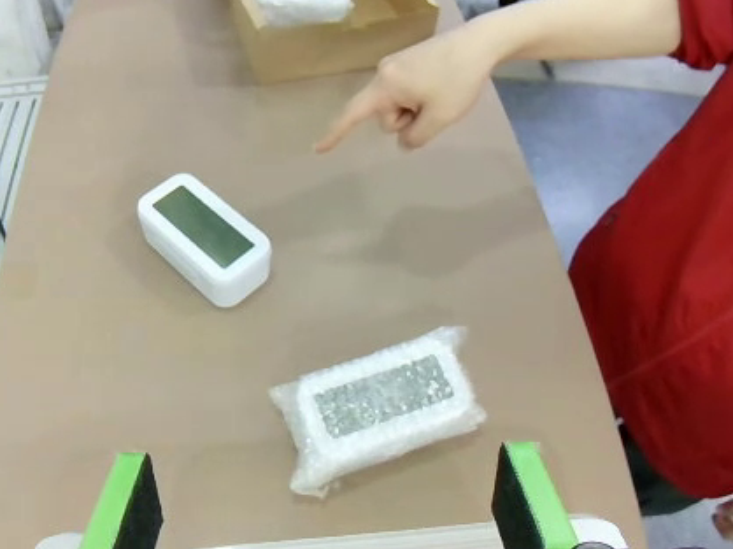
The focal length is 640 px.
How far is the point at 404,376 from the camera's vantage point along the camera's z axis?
51.3 cm

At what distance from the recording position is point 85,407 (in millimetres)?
516

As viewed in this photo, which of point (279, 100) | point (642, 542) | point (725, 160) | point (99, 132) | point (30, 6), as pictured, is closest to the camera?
point (642, 542)

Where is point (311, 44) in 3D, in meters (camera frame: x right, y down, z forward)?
(-0.066, -0.287, 0.760)

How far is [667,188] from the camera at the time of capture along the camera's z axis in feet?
2.08

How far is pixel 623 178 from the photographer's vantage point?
2139 millimetres

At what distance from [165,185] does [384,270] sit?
236 millimetres

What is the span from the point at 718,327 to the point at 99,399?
59.2cm

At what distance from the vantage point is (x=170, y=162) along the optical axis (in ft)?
2.26

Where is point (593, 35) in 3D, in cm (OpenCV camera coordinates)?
(21.1, -21.8, 53.5)

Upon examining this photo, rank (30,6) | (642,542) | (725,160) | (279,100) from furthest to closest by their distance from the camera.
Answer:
(30,6) > (279,100) > (725,160) > (642,542)

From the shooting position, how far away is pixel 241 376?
21.84 inches

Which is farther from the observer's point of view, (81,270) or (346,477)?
(81,270)

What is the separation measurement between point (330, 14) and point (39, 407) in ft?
2.02

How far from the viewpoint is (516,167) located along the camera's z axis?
29.45 inches

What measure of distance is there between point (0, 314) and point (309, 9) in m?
0.55

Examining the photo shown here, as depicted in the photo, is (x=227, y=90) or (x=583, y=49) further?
(x=227, y=90)

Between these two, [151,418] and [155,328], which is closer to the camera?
[151,418]

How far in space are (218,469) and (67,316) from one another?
0.698 feet

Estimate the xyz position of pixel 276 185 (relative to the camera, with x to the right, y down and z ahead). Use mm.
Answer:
(-98, -98, 686)

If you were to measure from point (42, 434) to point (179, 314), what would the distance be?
0.17m

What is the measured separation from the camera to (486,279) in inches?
25.54

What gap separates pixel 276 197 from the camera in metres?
0.68
